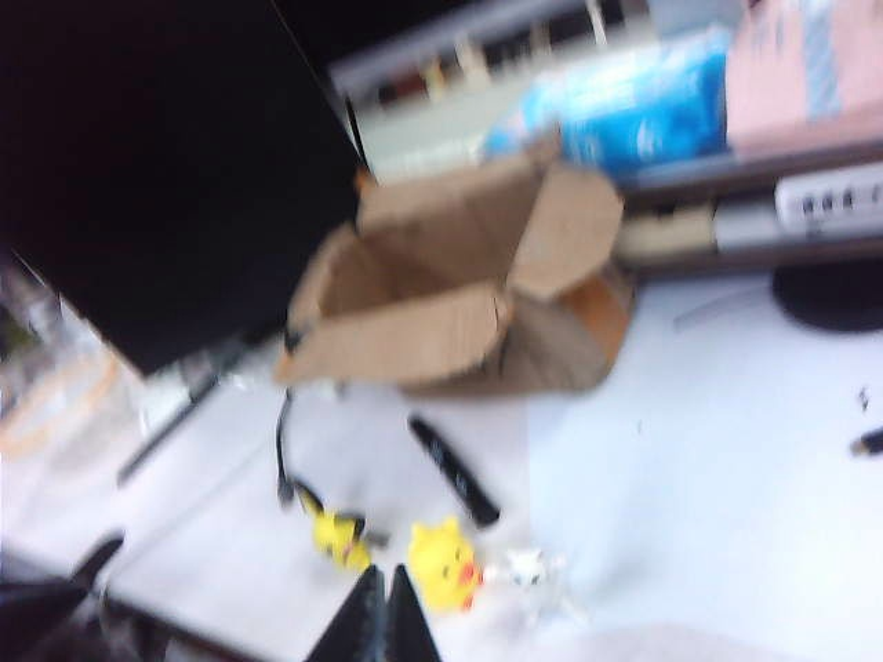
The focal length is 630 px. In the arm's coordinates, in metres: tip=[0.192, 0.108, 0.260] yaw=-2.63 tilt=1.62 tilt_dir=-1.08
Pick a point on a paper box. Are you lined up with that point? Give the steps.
Paper box: pixel (494, 248)
Where the gripper would land, going straight down: below the picture
Error right in the picture ≈ -0.012 m
Error up in the picture ≈ 0.406 m
Picture right, in the arm's axes = (cos(yaw), sin(yaw)) = (cos(-2.63), sin(-2.63)) = (-0.872, -0.490)
Picture up, in the arm's axes = (-sin(yaw), cos(yaw)) = (0.490, -0.872)
Move = error right × picture right + error up × picture up = -0.012 × (-0.872, -0.490) + 0.406 × (0.490, -0.872) = (0.209, -0.348) m
New position = tip + move = (0.192, 0.108) + (0.209, -0.348) = (0.401, -0.240) m
Length of the move = √(0.209² + (-0.348)²) = 0.406 m
Lined up (within 0.02 m)? 0.406 ≥ 0.02, so no
